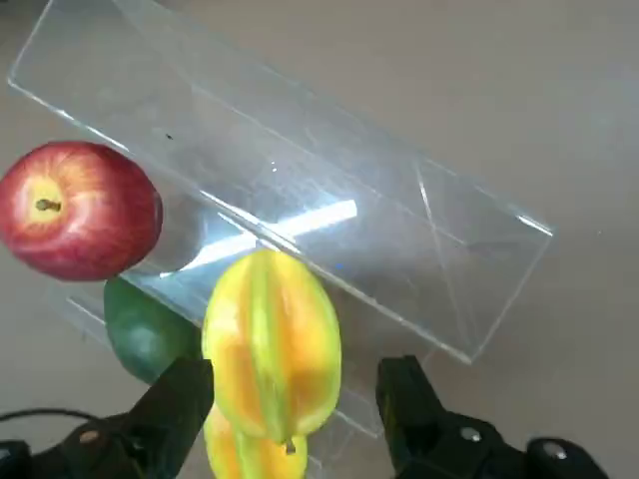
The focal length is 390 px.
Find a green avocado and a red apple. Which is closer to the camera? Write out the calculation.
Green avocado: pixel (150, 334), depth: about 26.7 cm
Red apple: pixel (81, 215), depth: about 18.9 cm
Depths: 18.9 < 26.7
Closer to the camera: red apple
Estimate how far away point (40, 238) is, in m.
0.190
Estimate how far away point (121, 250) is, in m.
0.205
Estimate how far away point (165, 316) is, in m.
0.275
